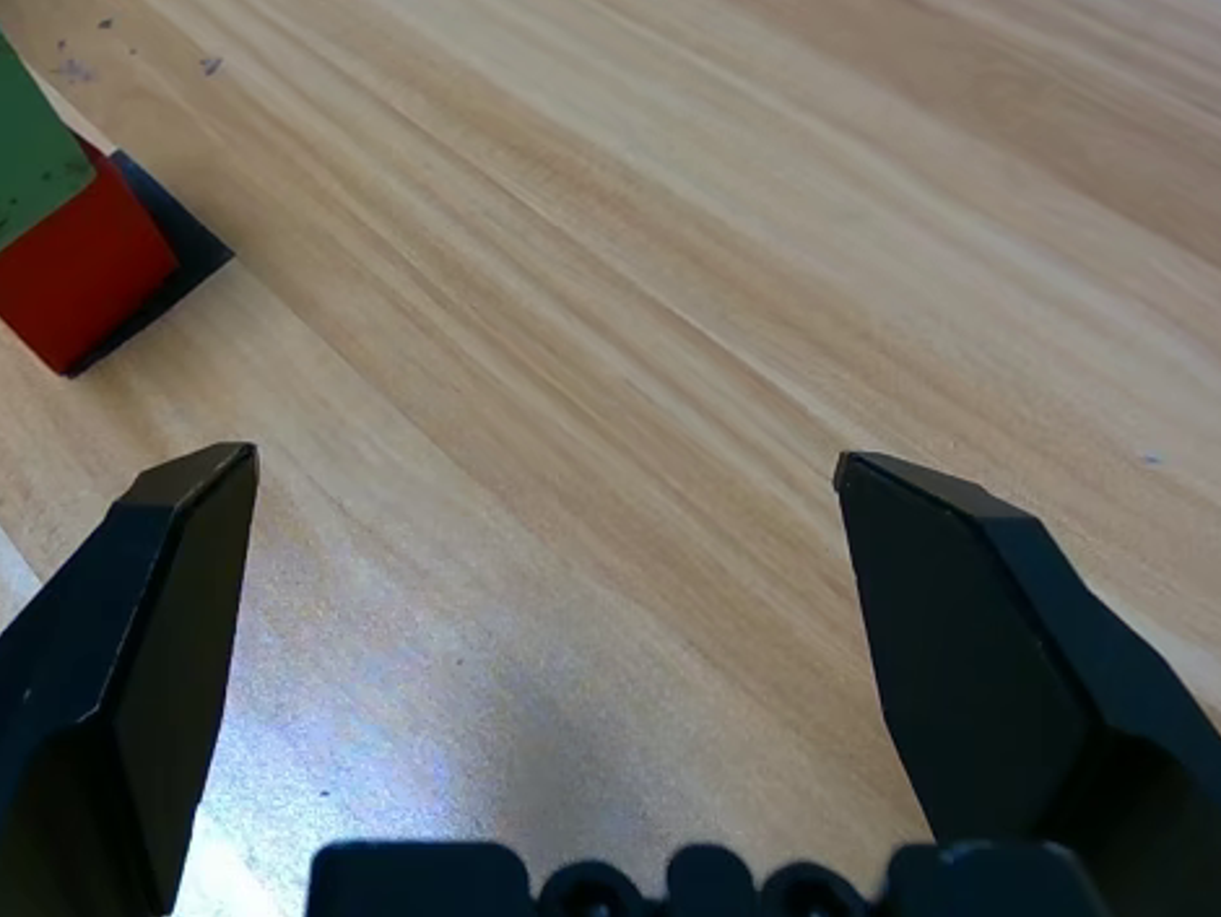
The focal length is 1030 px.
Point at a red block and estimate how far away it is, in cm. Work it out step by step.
Location: (87, 266)
Edge pixels: (7, 324), (134, 197)
Size in pixels = sqrt((134 - 7)^2 + (324 - 197)^2) = 180 px
True size ≈ 4.0 cm
Distance from the camera = focal length * true size / size in pixels = 1030 * 4.0 / 180 = 22.9 cm
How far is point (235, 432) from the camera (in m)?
0.232
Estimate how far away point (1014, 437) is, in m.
0.201
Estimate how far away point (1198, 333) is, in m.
0.205
